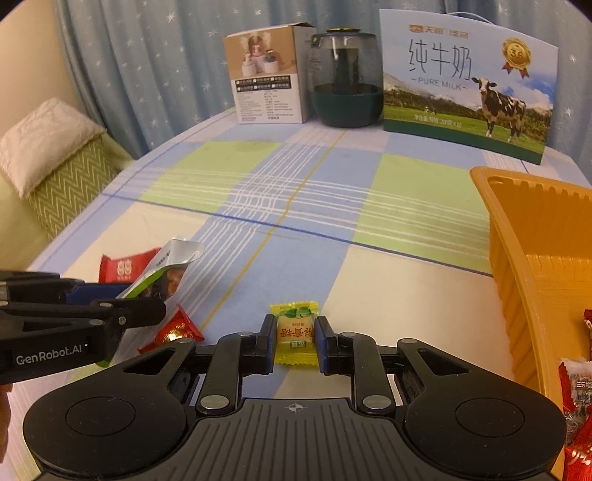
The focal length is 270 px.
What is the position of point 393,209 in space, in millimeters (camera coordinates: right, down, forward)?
(94, -45, 251)

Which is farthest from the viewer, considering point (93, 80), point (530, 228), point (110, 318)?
point (93, 80)

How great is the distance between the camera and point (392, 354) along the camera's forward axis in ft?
0.28

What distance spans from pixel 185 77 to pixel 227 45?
0.43 metres

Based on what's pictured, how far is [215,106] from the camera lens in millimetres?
769

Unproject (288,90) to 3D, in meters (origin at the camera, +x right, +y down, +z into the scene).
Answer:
(-0.012, -0.284, 0.415)

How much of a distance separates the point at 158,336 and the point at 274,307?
90mm

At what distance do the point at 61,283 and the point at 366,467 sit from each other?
0.21 m

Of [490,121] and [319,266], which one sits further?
[490,121]

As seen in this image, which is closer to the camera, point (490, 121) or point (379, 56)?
point (490, 121)

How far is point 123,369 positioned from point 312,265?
0.549 feet

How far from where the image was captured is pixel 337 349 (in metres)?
0.10

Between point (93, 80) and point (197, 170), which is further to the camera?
point (93, 80)

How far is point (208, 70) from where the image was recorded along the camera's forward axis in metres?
0.67

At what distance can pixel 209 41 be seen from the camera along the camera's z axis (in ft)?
1.95

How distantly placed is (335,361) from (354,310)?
93 mm

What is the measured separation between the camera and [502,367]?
0.13m

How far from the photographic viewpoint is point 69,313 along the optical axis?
0.320ft

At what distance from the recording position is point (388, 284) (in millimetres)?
194

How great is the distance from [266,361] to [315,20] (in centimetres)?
69.8

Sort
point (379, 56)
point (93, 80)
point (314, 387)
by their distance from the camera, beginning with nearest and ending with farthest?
point (314, 387)
point (379, 56)
point (93, 80)

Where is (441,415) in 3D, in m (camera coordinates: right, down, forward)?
(0.033, 0.036, 0.048)

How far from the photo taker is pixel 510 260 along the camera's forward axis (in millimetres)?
111
